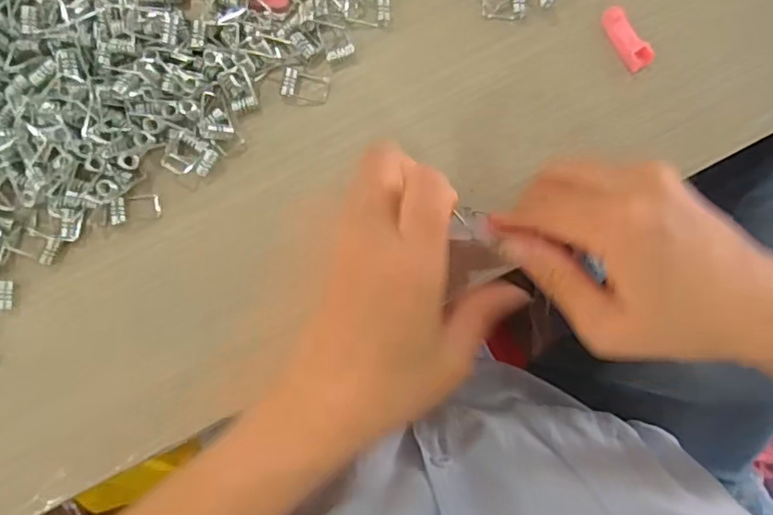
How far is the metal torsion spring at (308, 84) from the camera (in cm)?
29.1
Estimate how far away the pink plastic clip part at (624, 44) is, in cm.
30.3
